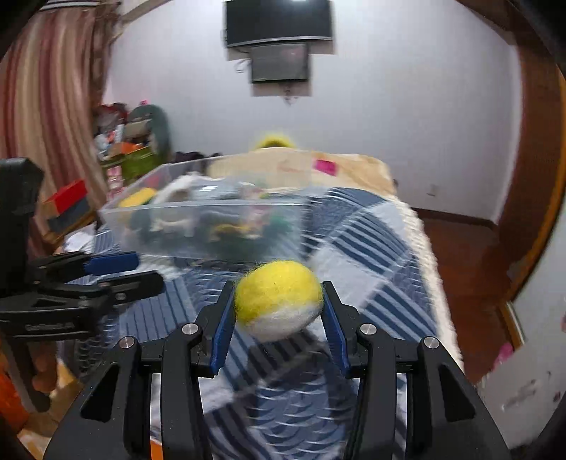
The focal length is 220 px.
distance camera the spot at pixel (230,419)
Report lengths in cm.
10.2
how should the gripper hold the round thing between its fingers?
gently, without squashing it
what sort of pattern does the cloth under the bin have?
it has blue and white bands, with wavy, scale-like shapes in the blue parts.
For this photo, is the spot at pixel (404,187) or the blue patterned cloth at (382,255) closer to the camera?
blue patterned cloth at (382,255)
The blue patterned cloth at (382,255) and the spot at pixel (230,419): distance in cm?
18.9
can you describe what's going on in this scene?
a black gripper is holding a round yellow and white object over a bed-like surface covered in patterned cloth. a clear bin full of assorted items sits behind it, and a dark screen hangs on the pale wall. there's a striped curtain on the left and a doorway on the right.
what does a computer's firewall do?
filters network traffic
Out of the spot at pixel (401,98) and the spot at pixel (444,361), which one is the farther away?
spot at pixel (401,98)
